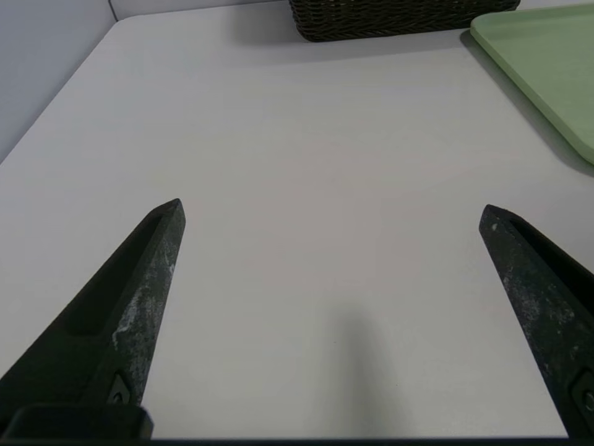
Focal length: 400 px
(1) Quick one: depth of the spot at pixel column 349, row 311 in m? Round it.
Solution: 0.19
(2) Which is further off, the spot at pixel column 81, row 240 or the spot at pixel column 238, row 49?
Solution: spot at pixel column 238, row 49
(3) How far off is the spot at pixel column 273, row 209 from whoever took this picture in m? Round it.
Solution: 0.25
(4) What depth would a depth sensor at the camera report for the spot at pixel column 335, row 283 in m? Round it.
Solution: 0.20
(5) what depth is the spot at pixel column 551, row 129 at
[m] Round it.
Solution: 0.28
(6) Let me know the depth of the spot at pixel column 378, row 119. [m] Round it.
Solution: 0.31
